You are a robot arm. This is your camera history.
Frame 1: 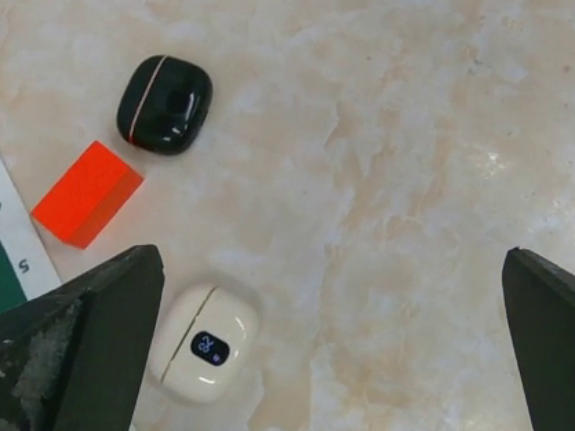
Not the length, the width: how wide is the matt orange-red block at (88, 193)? Roughly 3.1 cm
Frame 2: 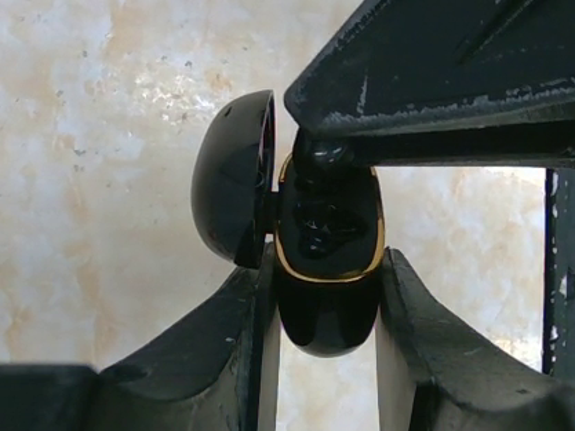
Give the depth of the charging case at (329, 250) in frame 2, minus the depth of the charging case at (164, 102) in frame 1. -19.6 cm
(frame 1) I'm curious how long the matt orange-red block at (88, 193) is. Roughly 4.9 cm
